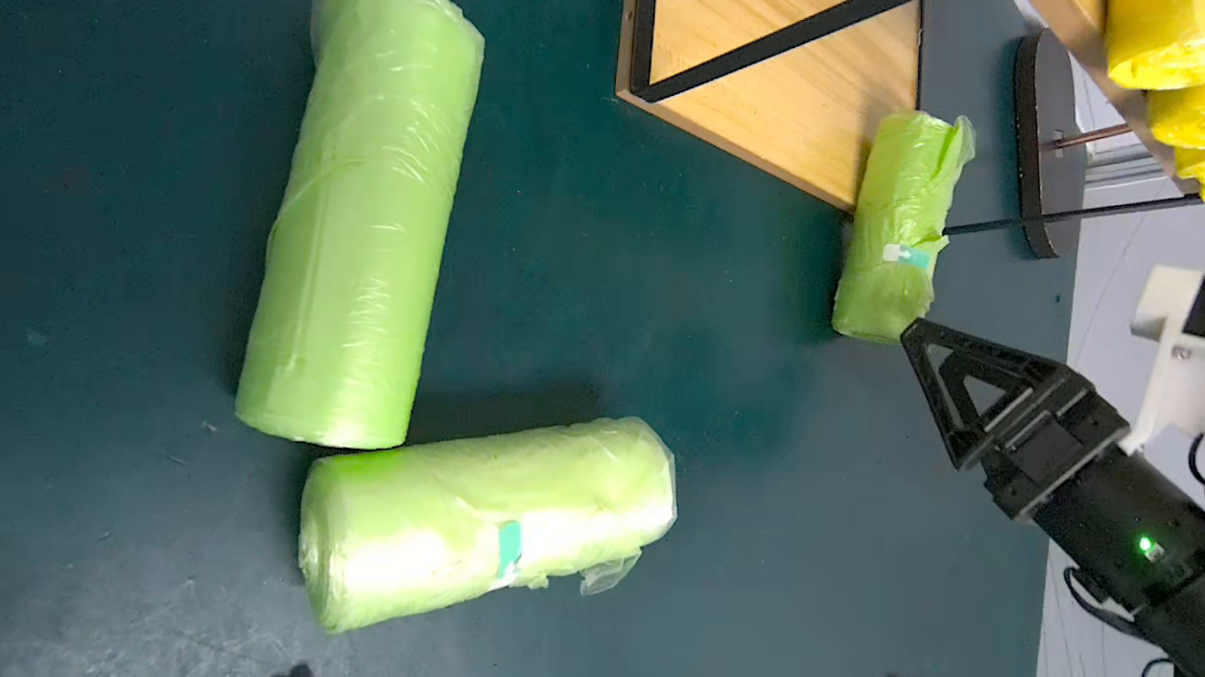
Query: How long is the light green roll at column 447, row 522, as best you can tell? (Unit: mm)
Result: 138 millimetres
